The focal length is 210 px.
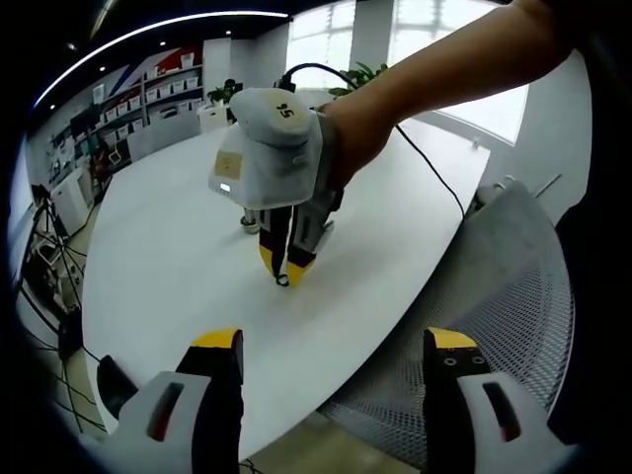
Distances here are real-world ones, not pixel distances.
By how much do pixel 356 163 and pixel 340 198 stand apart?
0.035 m

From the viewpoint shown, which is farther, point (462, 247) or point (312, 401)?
point (462, 247)

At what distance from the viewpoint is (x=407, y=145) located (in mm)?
822

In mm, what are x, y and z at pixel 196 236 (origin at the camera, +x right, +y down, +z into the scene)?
(-215, -9, 300)

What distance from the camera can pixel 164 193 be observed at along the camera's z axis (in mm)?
406

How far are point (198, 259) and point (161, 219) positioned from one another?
0.176m

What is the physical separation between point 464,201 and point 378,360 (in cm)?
47.9

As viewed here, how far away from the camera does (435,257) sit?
305mm

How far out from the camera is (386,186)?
1.549 ft

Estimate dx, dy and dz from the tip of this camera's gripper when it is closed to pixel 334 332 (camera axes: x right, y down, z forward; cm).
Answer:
(0.6, 3.9, 9.4)

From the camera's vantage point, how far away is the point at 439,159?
739 millimetres

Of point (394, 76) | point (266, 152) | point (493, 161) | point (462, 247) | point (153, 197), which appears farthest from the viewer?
point (493, 161)

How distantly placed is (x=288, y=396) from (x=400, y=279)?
0.658 feet

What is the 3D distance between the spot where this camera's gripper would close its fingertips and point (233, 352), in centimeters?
5.9

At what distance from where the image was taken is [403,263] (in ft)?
0.958

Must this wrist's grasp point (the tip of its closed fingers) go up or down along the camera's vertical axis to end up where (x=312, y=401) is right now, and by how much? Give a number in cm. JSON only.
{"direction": "down", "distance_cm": 9.0}

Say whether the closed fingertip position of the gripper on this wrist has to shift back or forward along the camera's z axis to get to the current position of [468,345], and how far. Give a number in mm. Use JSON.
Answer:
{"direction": "back", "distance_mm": 38}

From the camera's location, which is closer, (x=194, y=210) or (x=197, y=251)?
(x=197, y=251)

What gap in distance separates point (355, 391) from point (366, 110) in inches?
10.02

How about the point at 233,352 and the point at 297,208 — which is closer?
the point at 233,352

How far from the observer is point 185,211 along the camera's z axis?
1.149 feet

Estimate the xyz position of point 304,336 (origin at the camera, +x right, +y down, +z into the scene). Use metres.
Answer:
(-0.022, 0.099, 0.204)

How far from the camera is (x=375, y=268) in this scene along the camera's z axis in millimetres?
282

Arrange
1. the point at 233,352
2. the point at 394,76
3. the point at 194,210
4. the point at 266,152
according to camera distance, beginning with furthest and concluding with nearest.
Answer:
the point at 194,210, the point at 394,76, the point at 266,152, the point at 233,352

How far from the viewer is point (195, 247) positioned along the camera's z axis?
28.2 cm

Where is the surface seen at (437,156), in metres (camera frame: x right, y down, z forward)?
(0.493, -0.374, 0.769)

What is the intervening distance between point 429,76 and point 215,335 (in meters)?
0.247
